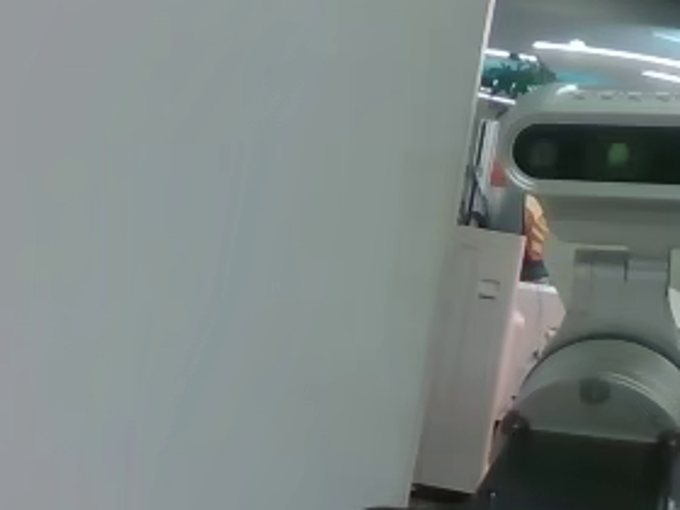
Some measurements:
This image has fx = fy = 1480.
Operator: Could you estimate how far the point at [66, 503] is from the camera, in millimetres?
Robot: Around 861 mm
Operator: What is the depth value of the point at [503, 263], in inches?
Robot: Around 143.9 in
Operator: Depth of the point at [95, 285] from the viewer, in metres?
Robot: Around 0.847 m
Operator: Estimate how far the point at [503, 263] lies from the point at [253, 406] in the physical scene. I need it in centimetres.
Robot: Around 285.9 cm
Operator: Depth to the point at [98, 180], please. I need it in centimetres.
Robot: Around 84.2 cm
